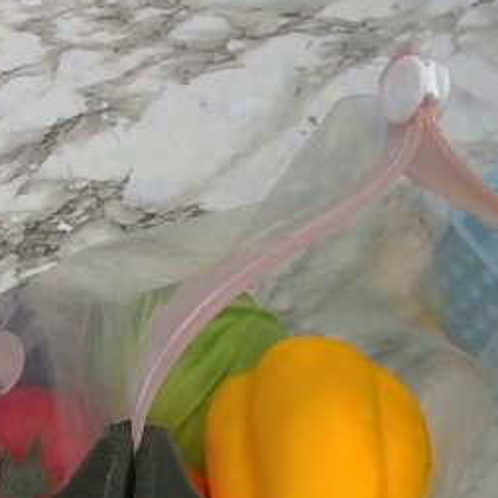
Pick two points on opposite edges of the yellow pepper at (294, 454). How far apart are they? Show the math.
True size ≈ 7.5 cm
Edges: (207, 454), (430, 454)
Size in the image = 430 − 207 = 223 px
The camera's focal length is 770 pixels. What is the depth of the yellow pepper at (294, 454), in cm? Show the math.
Distance from the camera = focal length × true size / size in the image = 770 × 7.5 / 223 = 25.9 cm
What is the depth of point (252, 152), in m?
0.504
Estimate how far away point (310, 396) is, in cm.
25.4
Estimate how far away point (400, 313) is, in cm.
47.3
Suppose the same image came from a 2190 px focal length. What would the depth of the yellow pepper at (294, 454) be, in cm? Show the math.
Distance from the camera = focal length × true size / size in the image = 2190 × 7.5 / 223 = 73.7 cm
